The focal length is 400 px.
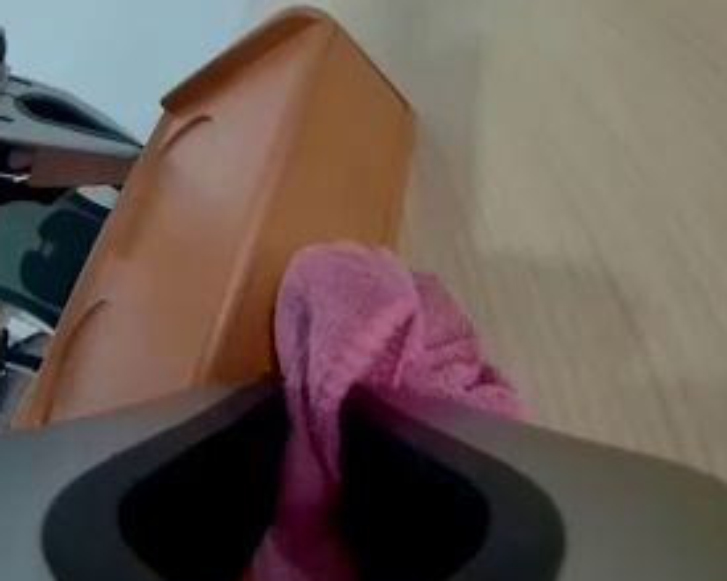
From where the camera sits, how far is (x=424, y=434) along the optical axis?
0.083 m

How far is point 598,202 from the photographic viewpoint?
4.82 inches

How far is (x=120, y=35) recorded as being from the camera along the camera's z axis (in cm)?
75.2

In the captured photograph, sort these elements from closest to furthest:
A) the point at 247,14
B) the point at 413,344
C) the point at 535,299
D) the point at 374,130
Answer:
1. the point at 413,344
2. the point at 535,299
3. the point at 374,130
4. the point at 247,14

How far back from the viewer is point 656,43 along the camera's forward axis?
119 mm

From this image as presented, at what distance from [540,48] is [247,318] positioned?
170 mm

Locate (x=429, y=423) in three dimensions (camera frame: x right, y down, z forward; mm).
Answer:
(14, 29, 87)

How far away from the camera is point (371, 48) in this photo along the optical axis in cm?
24.1

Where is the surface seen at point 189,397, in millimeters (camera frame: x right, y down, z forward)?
(-41, 27, 93)

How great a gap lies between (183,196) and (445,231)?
0.356ft

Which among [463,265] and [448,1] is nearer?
[463,265]

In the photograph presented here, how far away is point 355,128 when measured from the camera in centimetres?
15.1

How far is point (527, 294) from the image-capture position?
0.130 metres

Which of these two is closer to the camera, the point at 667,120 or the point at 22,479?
the point at 22,479

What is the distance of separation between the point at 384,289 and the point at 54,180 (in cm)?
20.4

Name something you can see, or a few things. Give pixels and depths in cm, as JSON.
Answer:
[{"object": "cloth", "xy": [342, 381], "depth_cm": 9.7}]

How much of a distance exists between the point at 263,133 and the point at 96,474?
0.119 m

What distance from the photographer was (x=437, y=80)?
0.621 ft
